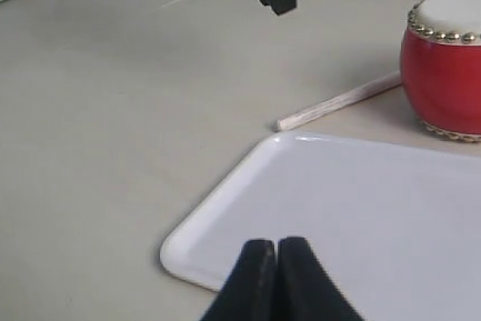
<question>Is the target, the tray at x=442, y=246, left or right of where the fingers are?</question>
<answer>right</answer>
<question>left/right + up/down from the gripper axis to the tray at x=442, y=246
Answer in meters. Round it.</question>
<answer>right 0.12, down 0.14</answer>
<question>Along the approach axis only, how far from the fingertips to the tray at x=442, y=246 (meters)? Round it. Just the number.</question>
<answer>0.23</answer>
